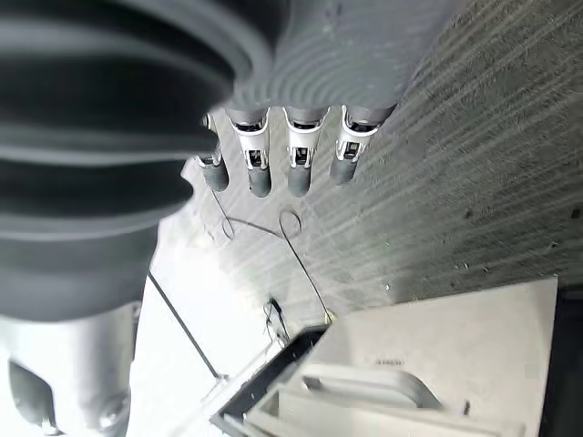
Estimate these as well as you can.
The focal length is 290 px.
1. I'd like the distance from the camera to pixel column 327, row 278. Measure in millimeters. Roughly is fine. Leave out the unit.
1125
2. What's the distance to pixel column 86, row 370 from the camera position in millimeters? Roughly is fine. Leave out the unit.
87
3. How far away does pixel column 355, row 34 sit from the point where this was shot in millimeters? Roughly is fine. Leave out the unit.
61
